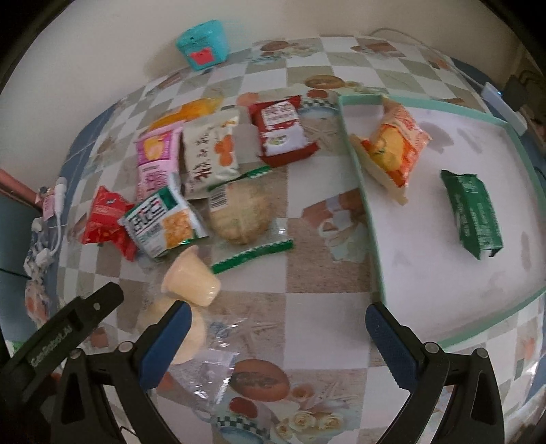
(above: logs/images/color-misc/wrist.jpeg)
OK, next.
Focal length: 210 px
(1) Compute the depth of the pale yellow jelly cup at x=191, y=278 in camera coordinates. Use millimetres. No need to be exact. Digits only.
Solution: 144
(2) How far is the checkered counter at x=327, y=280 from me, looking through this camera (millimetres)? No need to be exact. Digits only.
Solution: 155
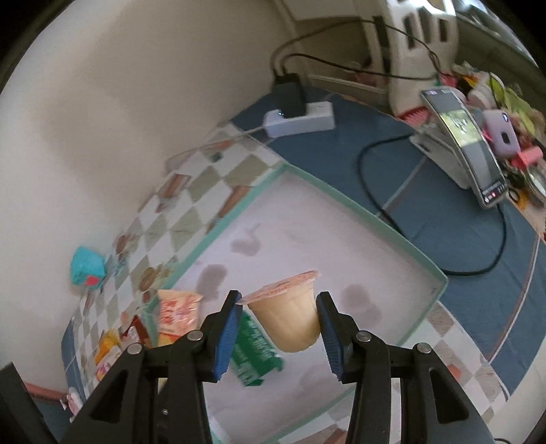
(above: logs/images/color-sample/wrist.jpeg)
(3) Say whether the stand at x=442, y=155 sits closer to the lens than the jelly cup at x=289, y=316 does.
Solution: No.
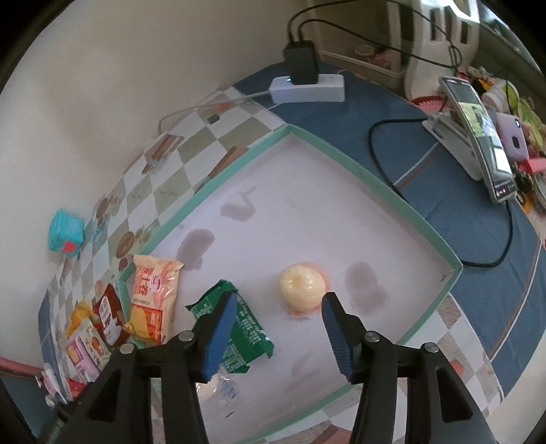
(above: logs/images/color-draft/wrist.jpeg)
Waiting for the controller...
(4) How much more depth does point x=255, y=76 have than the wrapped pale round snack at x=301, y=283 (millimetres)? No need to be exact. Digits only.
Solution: 204
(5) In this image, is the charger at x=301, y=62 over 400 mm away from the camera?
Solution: No.
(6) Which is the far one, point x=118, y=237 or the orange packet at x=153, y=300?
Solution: point x=118, y=237
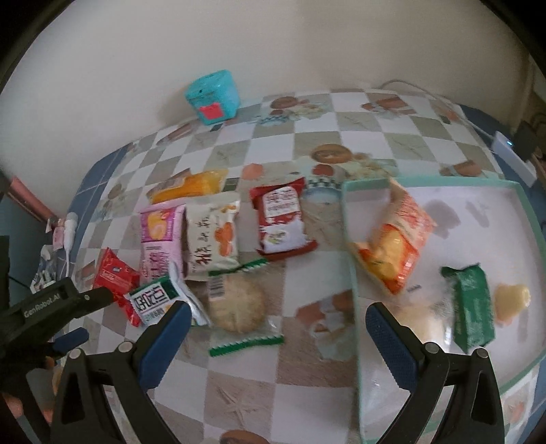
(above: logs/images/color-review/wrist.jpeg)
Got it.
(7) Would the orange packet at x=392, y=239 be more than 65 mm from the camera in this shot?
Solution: Yes.
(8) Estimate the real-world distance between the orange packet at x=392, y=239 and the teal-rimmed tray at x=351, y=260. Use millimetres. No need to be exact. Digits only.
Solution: 36
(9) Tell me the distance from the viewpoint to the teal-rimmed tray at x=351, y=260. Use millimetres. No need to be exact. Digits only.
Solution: 155
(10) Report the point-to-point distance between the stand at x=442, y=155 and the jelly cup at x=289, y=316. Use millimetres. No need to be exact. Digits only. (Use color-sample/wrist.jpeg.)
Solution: 285
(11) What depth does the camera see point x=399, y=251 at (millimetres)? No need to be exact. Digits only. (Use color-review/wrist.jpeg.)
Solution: 138
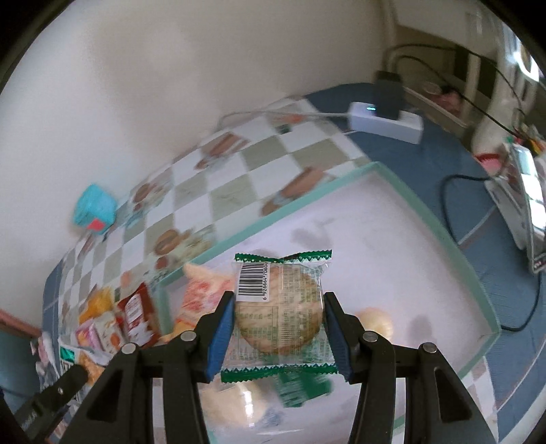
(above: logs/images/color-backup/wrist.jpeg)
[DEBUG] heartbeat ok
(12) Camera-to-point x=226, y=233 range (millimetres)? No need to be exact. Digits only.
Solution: 252
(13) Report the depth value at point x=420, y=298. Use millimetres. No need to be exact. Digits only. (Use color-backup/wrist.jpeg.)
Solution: 159
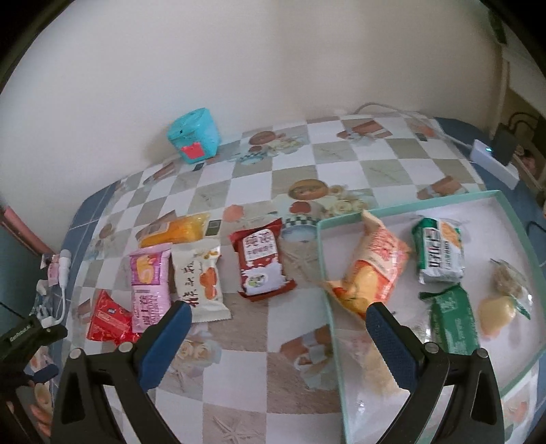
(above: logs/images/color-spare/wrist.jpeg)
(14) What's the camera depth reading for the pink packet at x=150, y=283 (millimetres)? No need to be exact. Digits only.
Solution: 195
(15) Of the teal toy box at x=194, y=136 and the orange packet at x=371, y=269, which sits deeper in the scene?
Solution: teal toy box
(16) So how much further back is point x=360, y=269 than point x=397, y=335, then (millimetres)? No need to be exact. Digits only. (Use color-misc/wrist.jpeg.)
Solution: 81
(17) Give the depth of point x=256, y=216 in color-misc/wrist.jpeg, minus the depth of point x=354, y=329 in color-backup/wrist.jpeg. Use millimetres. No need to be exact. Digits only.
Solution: 77
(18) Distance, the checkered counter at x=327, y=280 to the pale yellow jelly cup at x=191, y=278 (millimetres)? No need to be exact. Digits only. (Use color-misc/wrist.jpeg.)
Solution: 102
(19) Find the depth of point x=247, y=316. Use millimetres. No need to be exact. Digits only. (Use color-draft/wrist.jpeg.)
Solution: 161
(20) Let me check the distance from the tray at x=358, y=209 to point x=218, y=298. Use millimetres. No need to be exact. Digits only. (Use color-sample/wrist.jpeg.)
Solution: 189
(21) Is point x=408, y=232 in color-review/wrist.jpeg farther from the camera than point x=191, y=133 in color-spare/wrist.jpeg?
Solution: No.
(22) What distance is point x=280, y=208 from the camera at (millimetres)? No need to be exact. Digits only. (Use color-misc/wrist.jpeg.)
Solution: 177
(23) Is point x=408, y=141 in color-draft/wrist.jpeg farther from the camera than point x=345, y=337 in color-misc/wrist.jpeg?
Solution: Yes.
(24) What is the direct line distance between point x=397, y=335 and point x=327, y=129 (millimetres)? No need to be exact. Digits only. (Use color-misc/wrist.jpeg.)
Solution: 194
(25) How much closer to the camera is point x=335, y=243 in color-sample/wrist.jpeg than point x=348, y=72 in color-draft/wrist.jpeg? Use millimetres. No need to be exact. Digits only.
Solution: 66
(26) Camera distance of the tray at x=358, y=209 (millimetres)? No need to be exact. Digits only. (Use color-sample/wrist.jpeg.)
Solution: 197
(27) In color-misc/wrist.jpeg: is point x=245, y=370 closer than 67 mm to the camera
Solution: No.
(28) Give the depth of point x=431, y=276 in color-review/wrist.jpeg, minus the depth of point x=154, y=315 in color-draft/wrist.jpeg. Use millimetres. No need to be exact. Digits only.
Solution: -23
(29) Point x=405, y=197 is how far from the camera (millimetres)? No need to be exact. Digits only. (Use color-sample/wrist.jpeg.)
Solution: 208
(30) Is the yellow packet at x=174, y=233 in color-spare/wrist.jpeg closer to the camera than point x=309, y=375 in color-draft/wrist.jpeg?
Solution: No.
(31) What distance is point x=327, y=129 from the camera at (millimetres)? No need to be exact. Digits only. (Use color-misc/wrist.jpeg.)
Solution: 190
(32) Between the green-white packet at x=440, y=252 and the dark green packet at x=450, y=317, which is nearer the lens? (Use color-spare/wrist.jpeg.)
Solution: dark green packet
